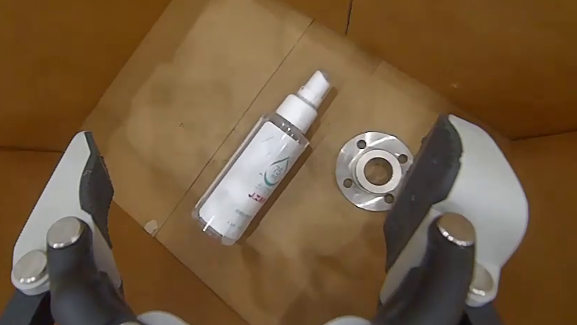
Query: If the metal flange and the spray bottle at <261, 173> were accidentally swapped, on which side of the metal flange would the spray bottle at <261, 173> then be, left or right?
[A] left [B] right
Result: [B]
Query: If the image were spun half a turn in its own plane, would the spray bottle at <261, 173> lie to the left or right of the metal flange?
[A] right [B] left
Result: [A]
